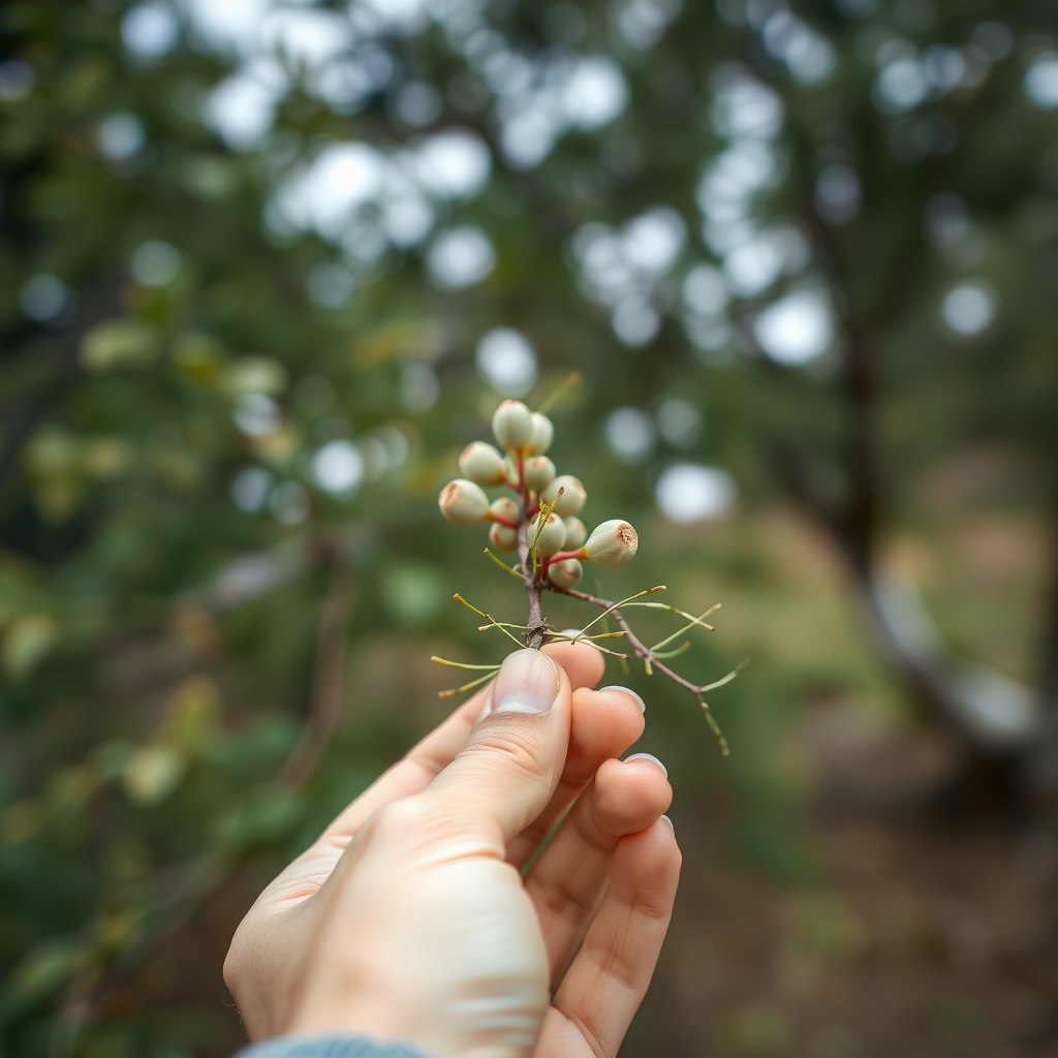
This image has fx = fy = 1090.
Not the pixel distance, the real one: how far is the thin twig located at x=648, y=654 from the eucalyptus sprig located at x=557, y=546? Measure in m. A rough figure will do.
0.04 m
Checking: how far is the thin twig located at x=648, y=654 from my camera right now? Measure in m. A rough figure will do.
0.27 m
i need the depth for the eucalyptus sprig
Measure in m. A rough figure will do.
0.27 m
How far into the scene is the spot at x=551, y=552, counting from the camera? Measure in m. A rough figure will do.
0.27 m
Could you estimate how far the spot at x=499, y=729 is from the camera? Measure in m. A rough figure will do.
0.27 m
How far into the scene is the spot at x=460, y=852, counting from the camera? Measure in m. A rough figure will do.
0.25 m
